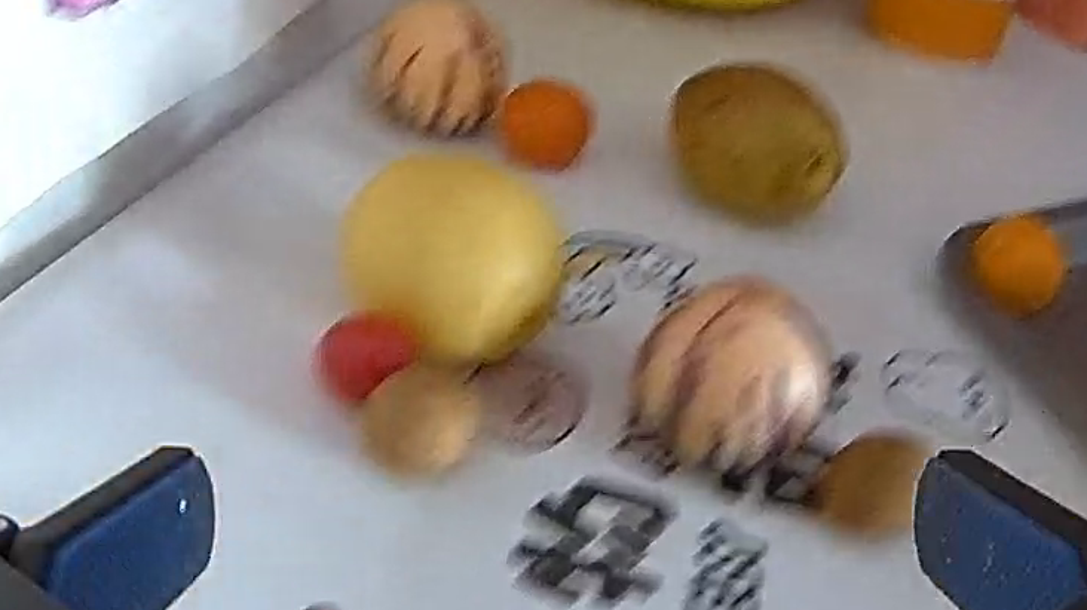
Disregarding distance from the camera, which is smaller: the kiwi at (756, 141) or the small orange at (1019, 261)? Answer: the small orange
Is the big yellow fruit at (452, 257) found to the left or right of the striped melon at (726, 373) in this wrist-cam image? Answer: left
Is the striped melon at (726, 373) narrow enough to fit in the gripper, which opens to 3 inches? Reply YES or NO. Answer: YES
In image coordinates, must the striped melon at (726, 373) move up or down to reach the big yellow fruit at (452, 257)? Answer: up
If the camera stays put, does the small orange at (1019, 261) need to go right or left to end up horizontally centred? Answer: left
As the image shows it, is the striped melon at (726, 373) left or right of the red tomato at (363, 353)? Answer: right
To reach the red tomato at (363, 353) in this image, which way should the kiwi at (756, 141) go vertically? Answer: down
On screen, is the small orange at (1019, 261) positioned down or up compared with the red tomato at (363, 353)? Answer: up
